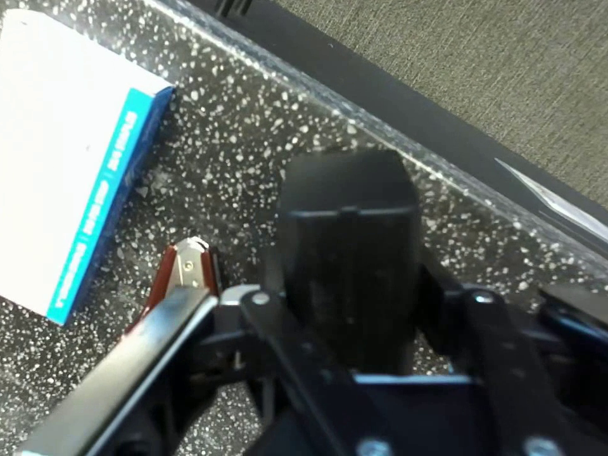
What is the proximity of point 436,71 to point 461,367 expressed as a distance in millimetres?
971

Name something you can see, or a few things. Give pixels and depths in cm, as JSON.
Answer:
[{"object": "flat white box", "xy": [45, 159], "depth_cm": 16.6}]

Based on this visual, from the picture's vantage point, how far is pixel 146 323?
10.7 centimetres

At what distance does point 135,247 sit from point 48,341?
78 mm

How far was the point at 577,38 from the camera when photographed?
937 millimetres

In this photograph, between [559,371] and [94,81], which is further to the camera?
[94,81]

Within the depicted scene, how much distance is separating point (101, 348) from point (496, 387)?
0.649 feet

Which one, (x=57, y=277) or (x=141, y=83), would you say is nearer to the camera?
(x=141, y=83)

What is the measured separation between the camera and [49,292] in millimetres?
189

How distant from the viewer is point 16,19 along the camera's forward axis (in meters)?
0.147

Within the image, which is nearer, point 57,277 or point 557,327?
point 557,327

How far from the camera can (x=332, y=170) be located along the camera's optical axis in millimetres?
142

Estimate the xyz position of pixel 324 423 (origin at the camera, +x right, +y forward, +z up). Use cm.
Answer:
(0.3, 7.3, -3.1)

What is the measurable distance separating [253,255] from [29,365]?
14.2 centimetres

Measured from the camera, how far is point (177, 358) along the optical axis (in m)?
0.098

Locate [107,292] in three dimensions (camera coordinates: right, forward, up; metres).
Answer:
(-0.093, 0.213, -0.030)

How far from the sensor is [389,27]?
3.138 ft

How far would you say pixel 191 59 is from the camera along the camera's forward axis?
0.169 metres
